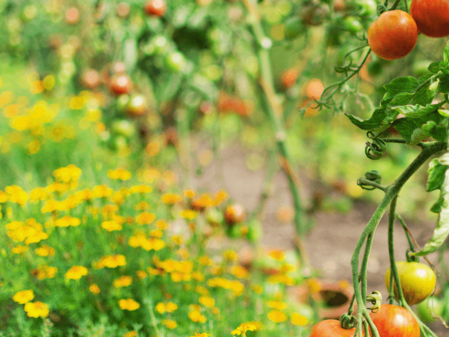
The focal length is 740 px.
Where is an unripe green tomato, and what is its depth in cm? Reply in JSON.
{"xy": [413, 281], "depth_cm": 75.5}
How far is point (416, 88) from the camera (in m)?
0.693
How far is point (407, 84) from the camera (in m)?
0.697
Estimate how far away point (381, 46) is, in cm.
72.7
